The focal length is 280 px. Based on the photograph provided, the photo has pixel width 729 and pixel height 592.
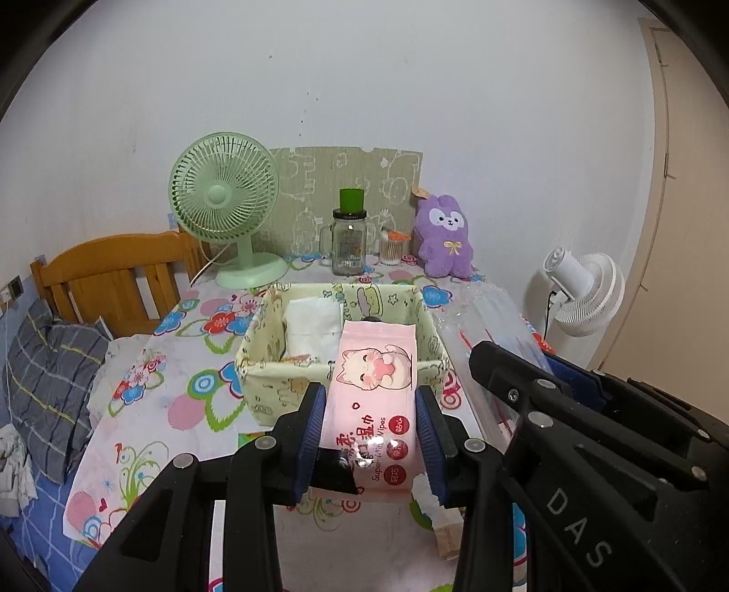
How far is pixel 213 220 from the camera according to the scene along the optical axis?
0.43 meters

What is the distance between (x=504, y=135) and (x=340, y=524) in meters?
0.88

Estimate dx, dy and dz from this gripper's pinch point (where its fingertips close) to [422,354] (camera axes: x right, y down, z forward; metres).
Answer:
(0.062, 0.006, 0.177)

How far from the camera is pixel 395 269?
25.46 inches

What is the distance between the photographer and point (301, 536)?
183mm

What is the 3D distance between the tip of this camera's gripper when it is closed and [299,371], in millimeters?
113

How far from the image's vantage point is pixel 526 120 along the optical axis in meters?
0.56

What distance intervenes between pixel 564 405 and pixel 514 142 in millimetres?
827

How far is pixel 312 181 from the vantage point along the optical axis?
2.036 feet

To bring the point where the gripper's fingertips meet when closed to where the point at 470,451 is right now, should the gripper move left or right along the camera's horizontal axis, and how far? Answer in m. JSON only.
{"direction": "right", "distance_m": 0.030}

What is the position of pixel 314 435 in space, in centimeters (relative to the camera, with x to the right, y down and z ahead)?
(-1.9, 4.2, 9.3)

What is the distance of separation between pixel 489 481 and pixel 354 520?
0.20 m

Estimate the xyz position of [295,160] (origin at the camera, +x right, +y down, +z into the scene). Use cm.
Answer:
(-17.5, -38.2, 58.4)

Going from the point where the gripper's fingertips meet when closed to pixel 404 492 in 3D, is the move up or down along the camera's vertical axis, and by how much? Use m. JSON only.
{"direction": "down", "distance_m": 0.032}

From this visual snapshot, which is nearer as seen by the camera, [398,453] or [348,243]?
[398,453]

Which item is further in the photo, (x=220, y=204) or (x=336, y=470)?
(x=220, y=204)

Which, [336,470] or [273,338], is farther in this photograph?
[273,338]

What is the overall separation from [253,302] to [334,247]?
20.5 cm

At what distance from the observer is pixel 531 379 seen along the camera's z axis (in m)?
0.09

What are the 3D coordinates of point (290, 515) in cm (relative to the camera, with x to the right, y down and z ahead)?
(-6.9, 17.7, 20.0)

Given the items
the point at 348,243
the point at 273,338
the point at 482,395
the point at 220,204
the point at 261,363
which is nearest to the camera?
the point at 482,395

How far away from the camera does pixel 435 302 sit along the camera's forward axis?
1.741ft

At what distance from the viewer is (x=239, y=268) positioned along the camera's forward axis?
58.4cm

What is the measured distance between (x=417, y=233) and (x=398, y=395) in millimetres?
593

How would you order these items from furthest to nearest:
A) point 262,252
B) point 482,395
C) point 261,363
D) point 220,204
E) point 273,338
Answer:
1. point 262,252
2. point 220,204
3. point 273,338
4. point 261,363
5. point 482,395

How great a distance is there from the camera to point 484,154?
2.020ft

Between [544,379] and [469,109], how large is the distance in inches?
29.79
